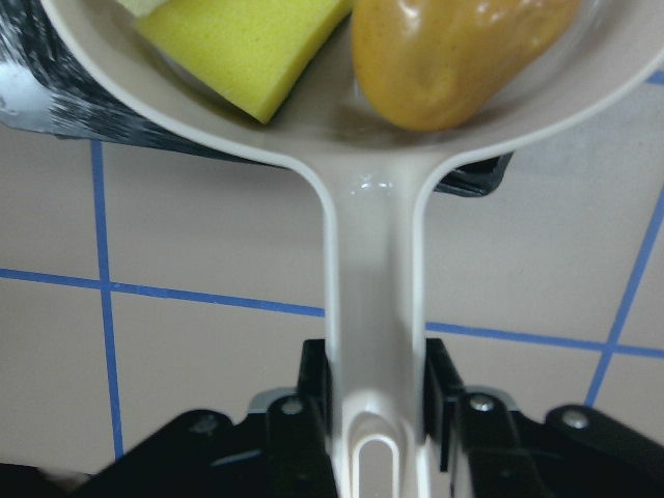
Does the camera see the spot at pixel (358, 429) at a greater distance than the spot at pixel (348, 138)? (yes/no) no
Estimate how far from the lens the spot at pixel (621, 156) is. 0.386 meters from the camera.
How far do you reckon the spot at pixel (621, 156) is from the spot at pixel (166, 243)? About 0.390 meters, straight-line.
